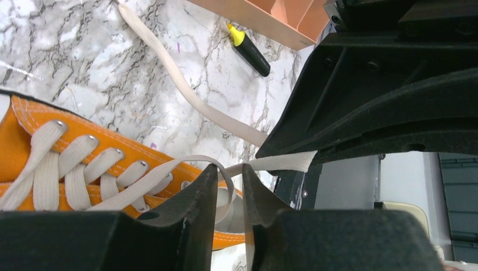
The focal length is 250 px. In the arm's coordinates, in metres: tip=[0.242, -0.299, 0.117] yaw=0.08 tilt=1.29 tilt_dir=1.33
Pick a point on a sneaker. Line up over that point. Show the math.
Sneaker: at (58, 148)
Spot straight below the gripper: (186, 175)
Offset right in the picture ~ -0.078 m
Offset up in the picture ~ 0.007 m
Picture right, in the arm's axes = (cos(yaw), sin(yaw)) = (cos(0.08), sin(0.08)) = (0.997, 0.080)
Picture up, in the arm's axes = (-sin(yaw), cos(yaw)) = (-0.080, 0.997)
Move = offset right * picture right + offset up * picture up = -0.078 * (0.997, 0.080) + 0.007 * (-0.080, 0.997) = (-0.078, 0.001) m
Goal = tip + move = (0.242, -0.299) + (-0.078, 0.001) = (0.164, -0.298) m
Distance to move = sqrt((-0.078)**2 + 0.001**2) = 0.078 m
Lined up before moving (within 0.02 m)? 0.078 >= 0.02, so no
